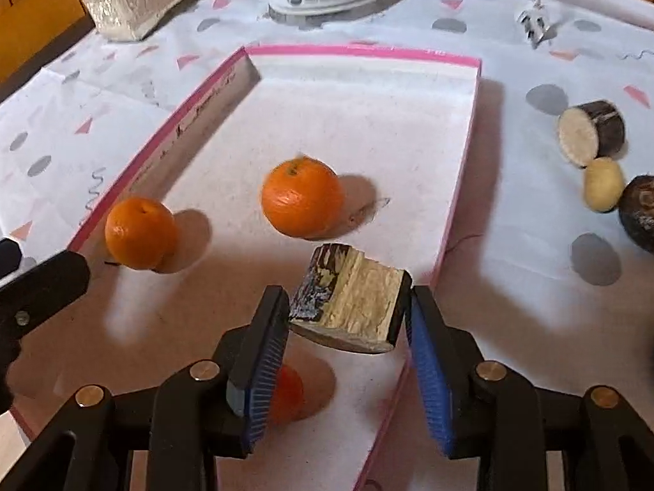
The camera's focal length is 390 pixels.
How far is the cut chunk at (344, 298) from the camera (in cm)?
11.0
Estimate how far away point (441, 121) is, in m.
0.24
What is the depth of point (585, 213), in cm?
18.2
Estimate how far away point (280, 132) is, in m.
0.26
